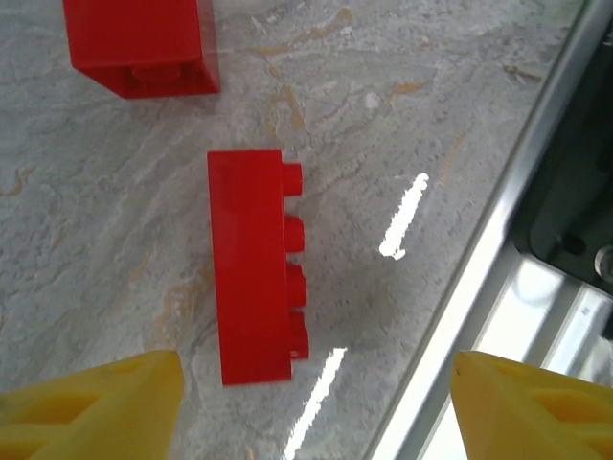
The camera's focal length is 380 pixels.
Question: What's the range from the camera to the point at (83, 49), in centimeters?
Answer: 9.1 centimeters

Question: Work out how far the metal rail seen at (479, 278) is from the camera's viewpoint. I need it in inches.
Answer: 5.5 inches

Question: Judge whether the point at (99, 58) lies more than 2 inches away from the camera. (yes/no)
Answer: Yes

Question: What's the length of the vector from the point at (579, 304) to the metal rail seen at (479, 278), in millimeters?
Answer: 43 millimeters

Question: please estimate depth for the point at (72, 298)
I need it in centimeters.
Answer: 12.6 centimeters

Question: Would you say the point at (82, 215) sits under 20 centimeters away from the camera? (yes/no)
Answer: Yes

